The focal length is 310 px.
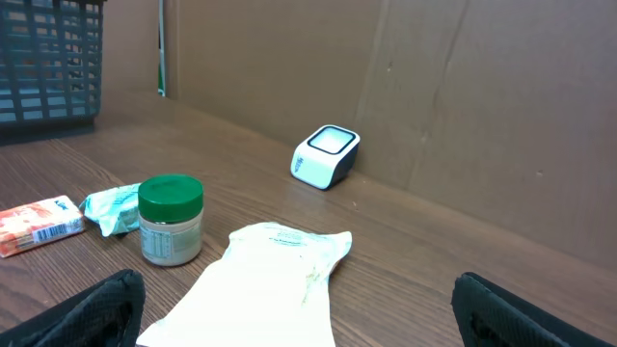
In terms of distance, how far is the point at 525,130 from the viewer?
0.500 meters

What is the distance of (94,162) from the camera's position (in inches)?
20.89

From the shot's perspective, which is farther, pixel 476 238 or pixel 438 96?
pixel 438 96

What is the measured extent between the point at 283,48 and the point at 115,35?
0.584 metres

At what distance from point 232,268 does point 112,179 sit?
11.70 inches

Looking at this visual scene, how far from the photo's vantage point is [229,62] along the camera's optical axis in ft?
2.768

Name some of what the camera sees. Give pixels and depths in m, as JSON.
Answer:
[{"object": "white pouch", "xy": [260, 289], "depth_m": 0.303}, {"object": "cardboard wall", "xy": [434, 96], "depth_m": 0.564}]

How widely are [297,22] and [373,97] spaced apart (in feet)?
0.803

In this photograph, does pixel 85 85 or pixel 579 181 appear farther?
pixel 85 85

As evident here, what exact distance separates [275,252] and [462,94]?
1.384ft

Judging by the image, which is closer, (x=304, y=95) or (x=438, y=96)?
(x=438, y=96)

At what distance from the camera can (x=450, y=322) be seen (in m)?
0.339

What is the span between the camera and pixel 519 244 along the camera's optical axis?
1.682 ft

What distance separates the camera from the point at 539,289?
41.5cm

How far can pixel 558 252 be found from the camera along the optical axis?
1.676 feet

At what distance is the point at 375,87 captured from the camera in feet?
2.035

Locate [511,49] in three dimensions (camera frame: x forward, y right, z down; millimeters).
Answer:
(484, 322, -192)

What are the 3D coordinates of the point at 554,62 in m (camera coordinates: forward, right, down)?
(0.459, 0.369, -0.163)
